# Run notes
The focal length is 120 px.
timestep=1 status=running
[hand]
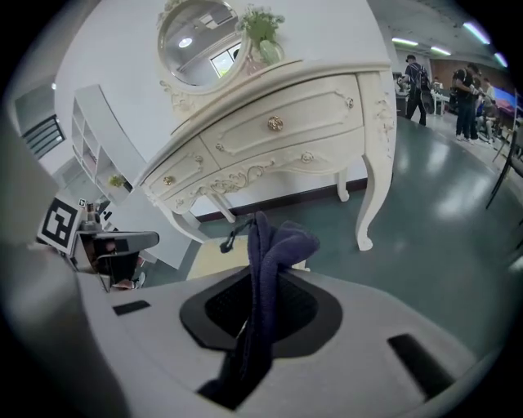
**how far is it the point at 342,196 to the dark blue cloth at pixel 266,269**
about 85.4 centimeters

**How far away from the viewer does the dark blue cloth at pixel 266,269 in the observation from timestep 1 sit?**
about 8.8 centimeters

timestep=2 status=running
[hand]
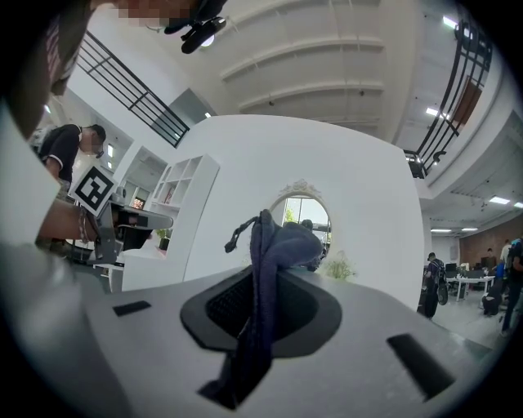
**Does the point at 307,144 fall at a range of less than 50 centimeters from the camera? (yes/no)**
no

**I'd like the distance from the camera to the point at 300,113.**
about 413.4 centimeters

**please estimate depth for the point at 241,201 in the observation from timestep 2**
about 107.1 centimeters

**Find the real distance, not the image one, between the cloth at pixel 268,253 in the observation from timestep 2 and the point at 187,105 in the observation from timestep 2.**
about 519.4 centimeters

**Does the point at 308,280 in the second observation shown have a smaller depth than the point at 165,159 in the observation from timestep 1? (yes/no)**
yes

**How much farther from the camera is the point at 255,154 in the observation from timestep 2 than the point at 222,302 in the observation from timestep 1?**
119.6 centimeters

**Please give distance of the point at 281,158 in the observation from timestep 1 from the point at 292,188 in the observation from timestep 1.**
about 62.4 centimeters

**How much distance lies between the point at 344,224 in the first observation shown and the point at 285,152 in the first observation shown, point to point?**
about 66.5 centimeters

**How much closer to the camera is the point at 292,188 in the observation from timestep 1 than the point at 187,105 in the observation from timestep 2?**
217.8 centimeters

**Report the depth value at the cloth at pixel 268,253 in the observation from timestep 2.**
about 9.6 centimeters

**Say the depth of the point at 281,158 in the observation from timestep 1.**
about 29.4 centimeters

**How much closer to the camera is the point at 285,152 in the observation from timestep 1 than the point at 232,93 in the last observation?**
359.8 centimeters

